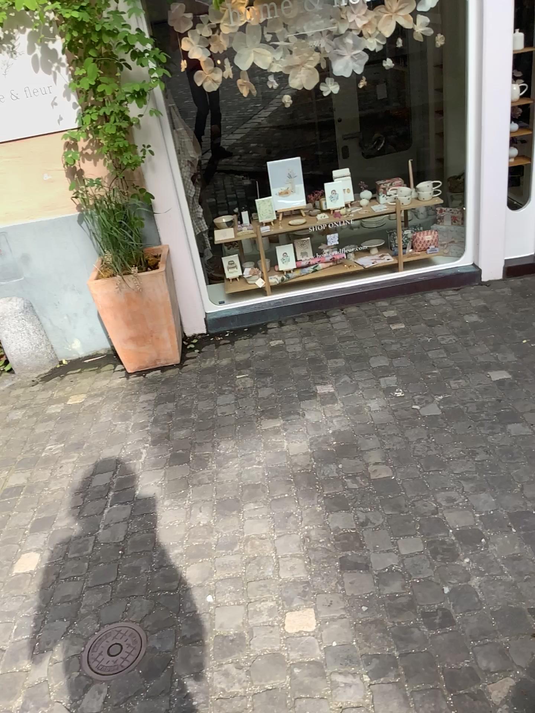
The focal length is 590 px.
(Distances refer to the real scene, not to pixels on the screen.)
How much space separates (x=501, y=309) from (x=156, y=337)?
2034 mm

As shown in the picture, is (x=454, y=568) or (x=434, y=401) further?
(x=434, y=401)

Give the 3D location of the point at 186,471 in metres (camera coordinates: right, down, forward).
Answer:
(-0.34, 0.52, 2.52)

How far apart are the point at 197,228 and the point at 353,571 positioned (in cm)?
324

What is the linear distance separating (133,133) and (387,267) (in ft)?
6.09

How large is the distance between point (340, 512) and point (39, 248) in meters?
2.40

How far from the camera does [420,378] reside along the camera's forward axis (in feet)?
9.71

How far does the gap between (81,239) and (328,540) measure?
2.36m

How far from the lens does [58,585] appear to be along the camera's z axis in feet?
6.65

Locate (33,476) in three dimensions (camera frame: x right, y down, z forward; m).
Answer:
(-1.06, 0.58, 2.70)

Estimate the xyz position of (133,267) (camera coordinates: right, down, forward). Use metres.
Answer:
(-0.73, -0.45, 3.27)

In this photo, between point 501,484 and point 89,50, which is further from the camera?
point 89,50

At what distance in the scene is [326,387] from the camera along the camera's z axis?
3006 mm

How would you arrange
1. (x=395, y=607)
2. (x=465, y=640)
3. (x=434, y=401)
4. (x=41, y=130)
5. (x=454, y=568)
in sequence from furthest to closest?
(x=41, y=130) > (x=434, y=401) > (x=454, y=568) > (x=395, y=607) > (x=465, y=640)

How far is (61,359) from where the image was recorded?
3.79 m

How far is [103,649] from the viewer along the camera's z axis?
1.74 metres

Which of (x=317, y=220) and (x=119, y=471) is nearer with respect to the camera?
(x=119, y=471)

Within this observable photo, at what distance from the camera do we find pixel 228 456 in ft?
8.42

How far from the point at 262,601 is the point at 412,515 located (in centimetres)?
63

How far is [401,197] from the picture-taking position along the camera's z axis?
12.9ft

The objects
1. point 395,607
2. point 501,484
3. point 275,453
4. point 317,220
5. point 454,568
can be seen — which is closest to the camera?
point 395,607

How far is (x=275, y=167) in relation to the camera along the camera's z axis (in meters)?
4.00

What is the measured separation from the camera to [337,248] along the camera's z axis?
4289 millimetres
